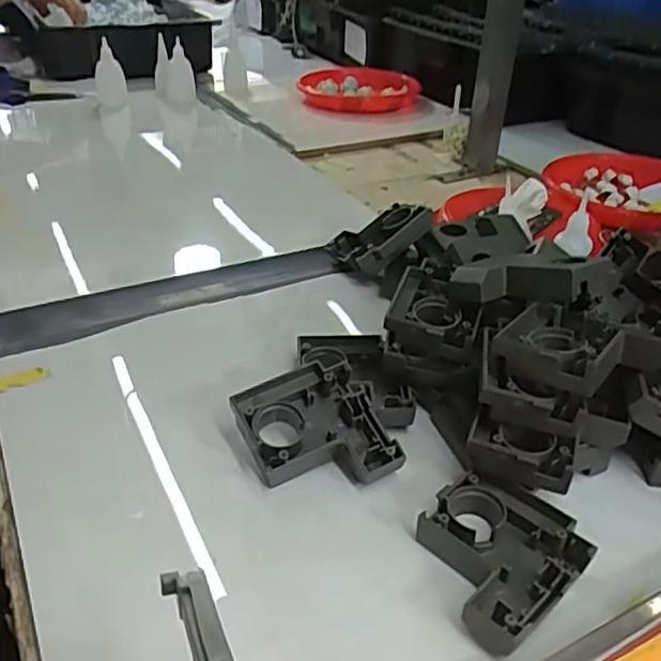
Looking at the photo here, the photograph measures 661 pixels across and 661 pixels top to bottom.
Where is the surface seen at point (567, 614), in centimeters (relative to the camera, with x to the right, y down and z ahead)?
(11.5, 13.8, 32.3)

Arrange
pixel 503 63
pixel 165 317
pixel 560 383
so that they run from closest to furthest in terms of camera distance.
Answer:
pixel 560 383 → pixel 165 317 → pixel 503 63

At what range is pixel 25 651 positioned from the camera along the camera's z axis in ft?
1.002

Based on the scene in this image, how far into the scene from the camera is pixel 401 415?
41.6 cm

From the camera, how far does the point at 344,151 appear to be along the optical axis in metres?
0.924

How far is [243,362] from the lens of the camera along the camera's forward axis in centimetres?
49.4

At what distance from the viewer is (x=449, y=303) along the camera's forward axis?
1.424 feet

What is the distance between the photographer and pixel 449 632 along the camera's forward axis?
314 millimetres

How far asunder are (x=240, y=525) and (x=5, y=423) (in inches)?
7.32

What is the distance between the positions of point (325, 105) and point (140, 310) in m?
0.645

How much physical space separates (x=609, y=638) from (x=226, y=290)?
1.269ft

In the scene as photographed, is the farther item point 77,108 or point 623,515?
point 77,108

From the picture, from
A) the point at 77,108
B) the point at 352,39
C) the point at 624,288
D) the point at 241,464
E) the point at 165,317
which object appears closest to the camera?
the point at 241,464

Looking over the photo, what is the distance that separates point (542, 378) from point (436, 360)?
94mm

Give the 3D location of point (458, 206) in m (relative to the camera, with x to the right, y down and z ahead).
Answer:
(0.134, -0.129, 0.692)

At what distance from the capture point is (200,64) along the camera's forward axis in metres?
1.302

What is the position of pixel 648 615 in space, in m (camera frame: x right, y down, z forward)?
(0.146, 0.131, 0.304)

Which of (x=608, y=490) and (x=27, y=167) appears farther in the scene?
(x=27, y=167)

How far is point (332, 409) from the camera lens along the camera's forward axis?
1.382 ft

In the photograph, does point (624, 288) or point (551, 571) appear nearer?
point (551, 571)

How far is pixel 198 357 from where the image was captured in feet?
1.592

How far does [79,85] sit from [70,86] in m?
0.028

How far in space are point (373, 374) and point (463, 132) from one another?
1.705ft
